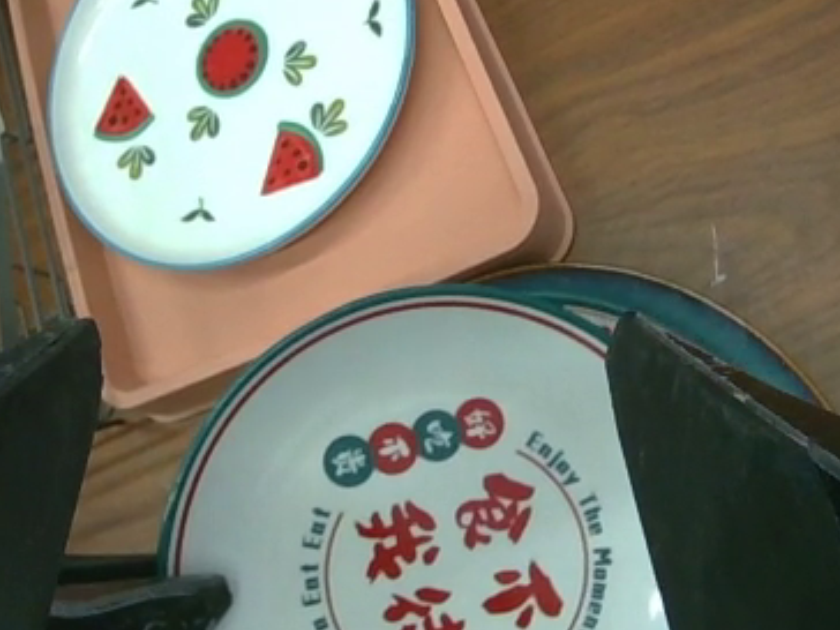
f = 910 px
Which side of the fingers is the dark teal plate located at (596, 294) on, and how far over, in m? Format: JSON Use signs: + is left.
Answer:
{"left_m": -0.090}
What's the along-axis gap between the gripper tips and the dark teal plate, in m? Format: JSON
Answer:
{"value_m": 0.118}
